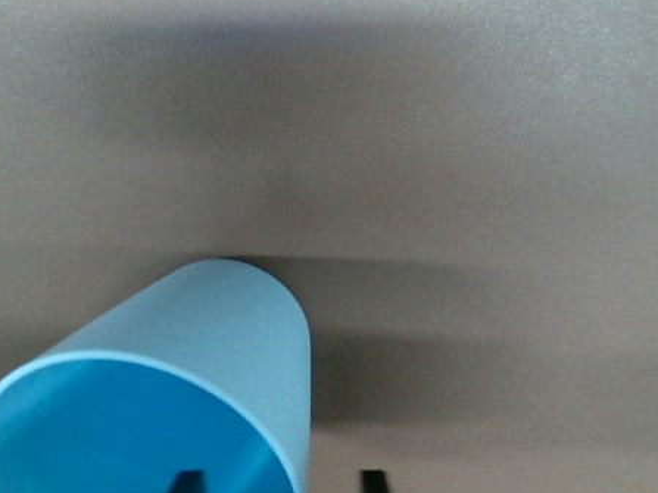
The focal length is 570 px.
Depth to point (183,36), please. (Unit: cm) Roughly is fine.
17 centimetres.
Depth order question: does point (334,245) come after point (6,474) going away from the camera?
Yes.
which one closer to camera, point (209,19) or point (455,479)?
Point (209,19).
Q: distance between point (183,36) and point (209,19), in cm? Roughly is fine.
1 centimetre.
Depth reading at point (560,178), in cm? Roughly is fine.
17 centimetres.
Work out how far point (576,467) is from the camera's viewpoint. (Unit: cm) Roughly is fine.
20 centimetres.
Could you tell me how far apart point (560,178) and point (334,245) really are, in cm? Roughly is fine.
7 centimetres.
